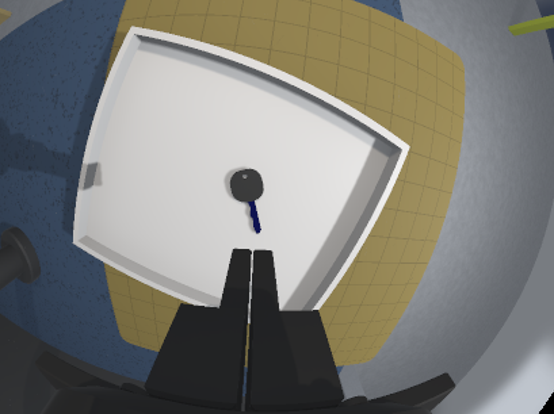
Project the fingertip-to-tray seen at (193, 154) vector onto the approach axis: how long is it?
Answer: 0.086 metres
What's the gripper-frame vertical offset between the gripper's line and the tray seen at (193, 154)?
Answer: up 0.048 metres
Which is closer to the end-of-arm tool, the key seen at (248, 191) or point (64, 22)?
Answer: the key seen at (248, 191)
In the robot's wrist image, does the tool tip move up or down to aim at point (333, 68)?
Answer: up
